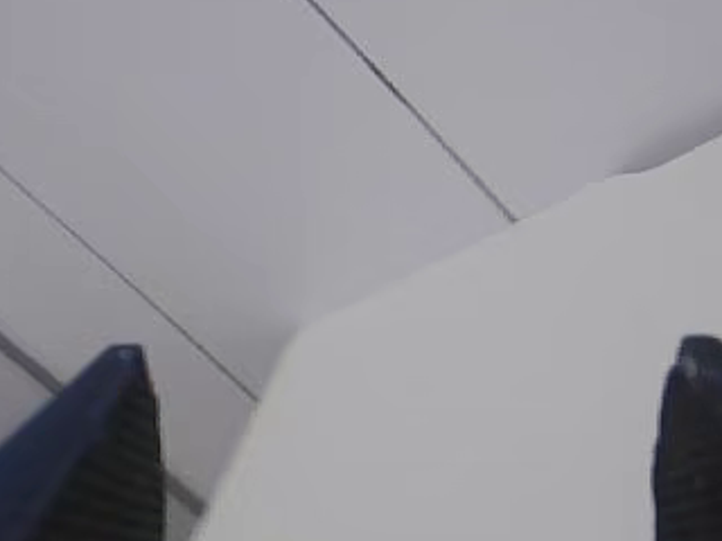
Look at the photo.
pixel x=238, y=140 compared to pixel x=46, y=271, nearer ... pixel x=238, y=140
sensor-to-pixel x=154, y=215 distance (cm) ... 112.7
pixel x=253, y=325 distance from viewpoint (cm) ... 120.8
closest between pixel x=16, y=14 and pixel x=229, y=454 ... pixel x=16, y=14
